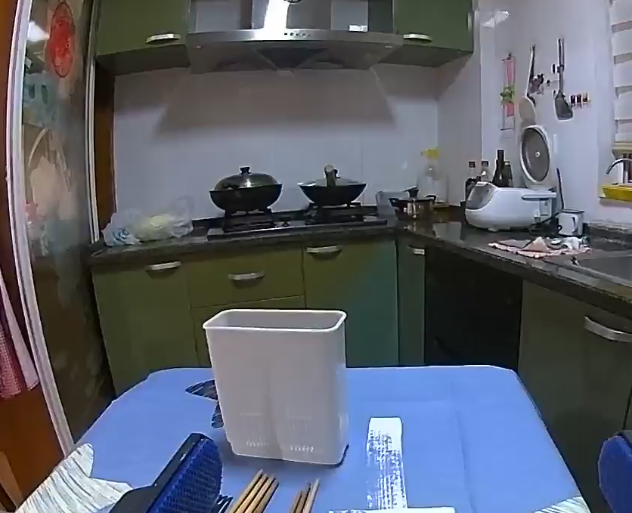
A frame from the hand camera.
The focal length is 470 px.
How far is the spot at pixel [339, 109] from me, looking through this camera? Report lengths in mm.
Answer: 2372
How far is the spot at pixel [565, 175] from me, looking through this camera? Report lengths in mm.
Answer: 1602
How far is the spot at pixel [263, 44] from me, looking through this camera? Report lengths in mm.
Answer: 1854
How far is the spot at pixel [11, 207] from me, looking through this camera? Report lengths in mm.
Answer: 1098
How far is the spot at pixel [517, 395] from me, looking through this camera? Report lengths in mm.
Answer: 576
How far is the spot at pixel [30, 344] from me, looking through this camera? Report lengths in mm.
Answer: 1172
